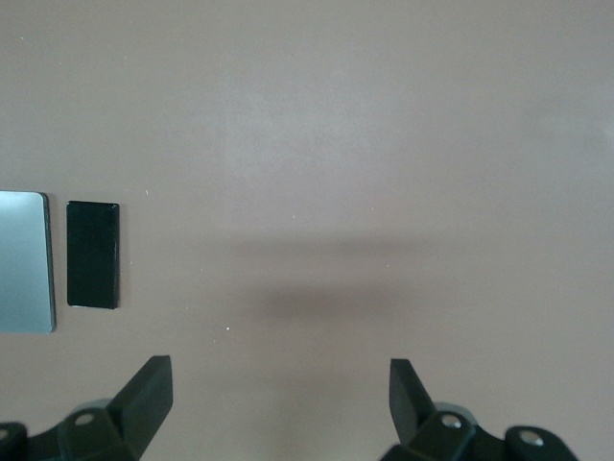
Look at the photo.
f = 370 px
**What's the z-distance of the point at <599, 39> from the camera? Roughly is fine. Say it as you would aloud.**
fifty-one centimetres

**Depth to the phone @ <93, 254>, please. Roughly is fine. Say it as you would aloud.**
fifty-four centimetres

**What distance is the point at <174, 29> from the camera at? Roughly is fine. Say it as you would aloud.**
fifty centimetres

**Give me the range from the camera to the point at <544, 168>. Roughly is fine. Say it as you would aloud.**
fifty-three centimetres

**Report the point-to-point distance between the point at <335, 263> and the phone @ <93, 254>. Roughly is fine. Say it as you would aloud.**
thirty-five centimetres

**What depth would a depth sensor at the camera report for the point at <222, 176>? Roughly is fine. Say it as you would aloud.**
fifty-three centimetres

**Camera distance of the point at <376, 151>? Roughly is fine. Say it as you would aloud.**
fifty-three centimetres

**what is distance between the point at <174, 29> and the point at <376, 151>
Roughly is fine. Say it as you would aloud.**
thirty-two centimetres

